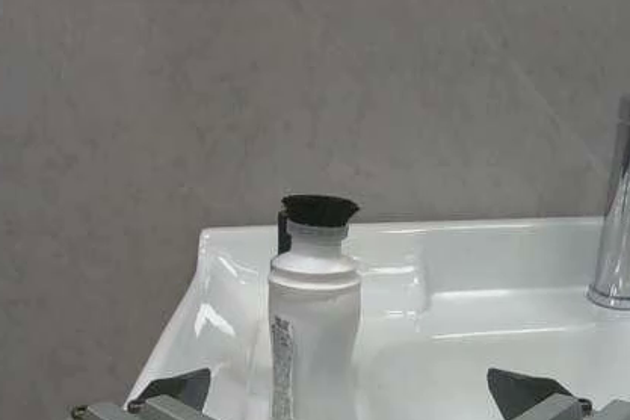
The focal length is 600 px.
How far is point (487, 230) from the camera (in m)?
0.59
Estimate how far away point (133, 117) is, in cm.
58.4
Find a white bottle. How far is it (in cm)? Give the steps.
Position in the image: (315, 328)
Edges: (269, 312), (360, 312)
Span in pixels = 360 - 269 = 91 px
True span ≈ 3.9 cm
Depth = focal length * true span / span in pixels = 600 * 3.9 / 91 = 25.7 cm
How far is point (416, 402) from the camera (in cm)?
48.0
